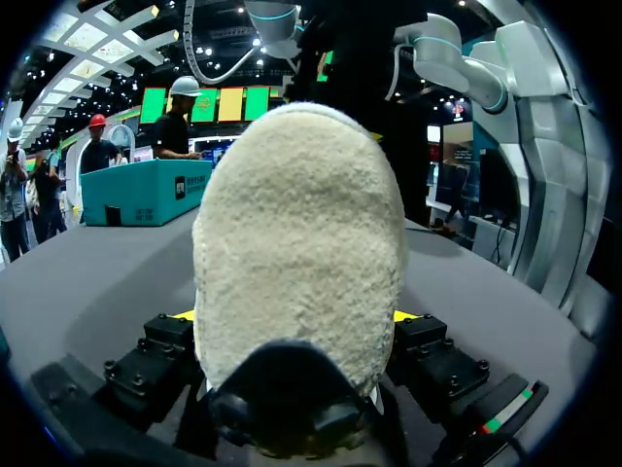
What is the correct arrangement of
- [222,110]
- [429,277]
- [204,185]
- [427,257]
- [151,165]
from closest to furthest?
[429,277] < [427,257] < [151,165] < [204,185] < [222,110]

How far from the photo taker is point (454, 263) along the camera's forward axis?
25.1cm

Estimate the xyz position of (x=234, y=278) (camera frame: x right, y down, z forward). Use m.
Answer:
(-0.018, 0.012, 0.049)

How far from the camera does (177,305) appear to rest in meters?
0.15

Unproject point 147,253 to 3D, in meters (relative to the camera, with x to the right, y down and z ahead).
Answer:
(-0.227, 0.029, 0.233)

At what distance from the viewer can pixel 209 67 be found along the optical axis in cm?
365.8

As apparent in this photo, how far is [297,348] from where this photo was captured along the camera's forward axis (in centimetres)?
4.5

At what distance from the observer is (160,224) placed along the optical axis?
0.35 metres

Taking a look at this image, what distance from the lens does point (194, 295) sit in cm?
16.5

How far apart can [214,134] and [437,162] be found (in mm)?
5445

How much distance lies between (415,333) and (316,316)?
0.144ft

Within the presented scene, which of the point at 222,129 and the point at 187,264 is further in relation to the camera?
the point at 222,129

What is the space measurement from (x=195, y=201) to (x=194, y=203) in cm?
1.2

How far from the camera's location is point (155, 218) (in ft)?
1.13

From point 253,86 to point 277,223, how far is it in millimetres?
5859

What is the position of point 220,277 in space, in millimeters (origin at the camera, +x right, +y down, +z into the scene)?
(-22, 12, 50)

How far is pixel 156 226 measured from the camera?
0.35m

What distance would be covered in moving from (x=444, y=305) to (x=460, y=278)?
8.1 centimetres

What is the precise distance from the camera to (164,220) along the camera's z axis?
36.6 centimetres

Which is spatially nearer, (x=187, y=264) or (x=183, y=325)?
(x=183, y=325)

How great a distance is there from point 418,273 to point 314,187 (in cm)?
22.9

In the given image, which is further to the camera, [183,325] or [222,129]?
[222,129]

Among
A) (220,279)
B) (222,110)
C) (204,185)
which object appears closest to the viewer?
(220,279)
